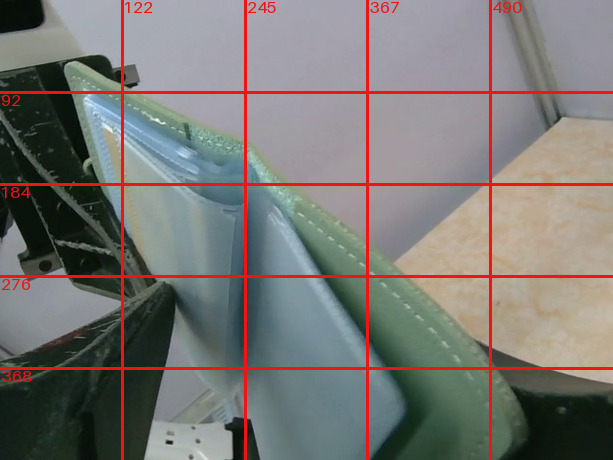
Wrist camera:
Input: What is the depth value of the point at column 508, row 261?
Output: 621 millimeters.
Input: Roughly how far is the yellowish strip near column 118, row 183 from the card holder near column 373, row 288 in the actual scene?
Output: 104 millimeters.
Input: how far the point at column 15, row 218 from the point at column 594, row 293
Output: 591 millimeters.
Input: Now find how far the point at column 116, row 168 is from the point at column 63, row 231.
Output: 79 millimeters.
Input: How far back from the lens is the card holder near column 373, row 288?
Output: 71 millimeters.
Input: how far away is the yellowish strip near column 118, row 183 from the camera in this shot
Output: 138 millimeters.
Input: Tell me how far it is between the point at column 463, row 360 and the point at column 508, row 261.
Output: 621 millimeters.
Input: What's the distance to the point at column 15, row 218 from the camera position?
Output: 191 millimeters.
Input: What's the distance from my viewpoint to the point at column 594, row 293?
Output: 516 millimeters.
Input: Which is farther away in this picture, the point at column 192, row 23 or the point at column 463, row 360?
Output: The point at column 192, row 23.
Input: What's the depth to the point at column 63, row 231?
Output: 186 millimeters.
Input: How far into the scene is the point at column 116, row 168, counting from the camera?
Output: 130 millimeters.
